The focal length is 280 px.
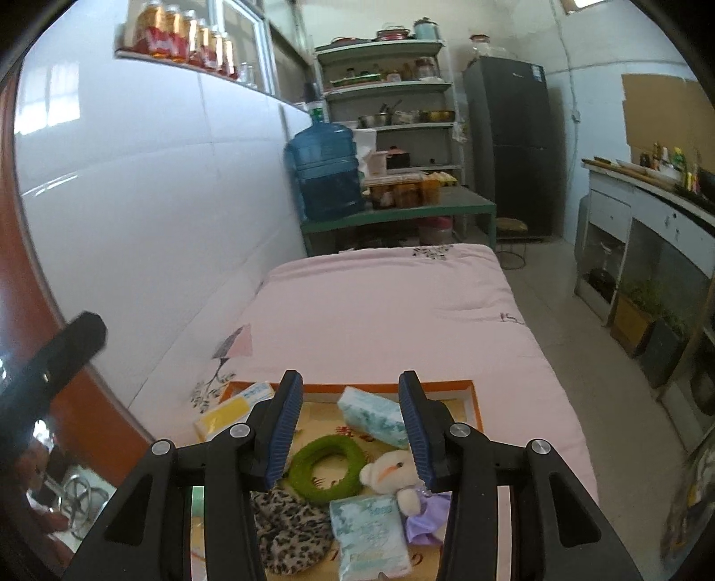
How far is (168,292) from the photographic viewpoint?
364mm

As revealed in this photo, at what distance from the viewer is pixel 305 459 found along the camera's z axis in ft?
0.766

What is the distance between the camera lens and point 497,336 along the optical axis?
361mm

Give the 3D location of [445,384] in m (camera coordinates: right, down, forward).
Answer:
(0.099, 0.084, 0.274)

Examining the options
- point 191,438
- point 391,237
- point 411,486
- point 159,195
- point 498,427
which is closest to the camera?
point 411,486

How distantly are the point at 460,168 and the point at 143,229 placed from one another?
2137 mm

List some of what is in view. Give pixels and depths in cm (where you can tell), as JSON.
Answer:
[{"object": "blue water bottle", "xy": [324, 169]}, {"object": "pink quilt", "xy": [380, 313], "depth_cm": 45.7}, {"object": "green ring", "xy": [325, 466]}, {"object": "green table", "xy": [402, 214], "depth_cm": 101.6}, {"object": "purple cloth", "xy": [429, 514], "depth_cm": 15.5}, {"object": "white wall", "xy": [156, 200], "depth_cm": 33.1}]

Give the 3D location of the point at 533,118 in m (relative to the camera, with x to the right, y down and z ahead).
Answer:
(1.326, -1.372, 1.333)

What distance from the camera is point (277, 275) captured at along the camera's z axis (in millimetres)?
653

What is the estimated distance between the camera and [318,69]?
1.453 meters

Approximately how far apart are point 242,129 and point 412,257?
22.65 inches

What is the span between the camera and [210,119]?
45.3 centimetres

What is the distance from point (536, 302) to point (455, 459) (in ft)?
4.956

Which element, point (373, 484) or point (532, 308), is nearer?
point (373, 484)

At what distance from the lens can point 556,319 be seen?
109.4 cm

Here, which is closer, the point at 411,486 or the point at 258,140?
the point at 411,486

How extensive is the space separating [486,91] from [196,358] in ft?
7.068

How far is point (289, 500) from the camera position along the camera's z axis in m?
0.187
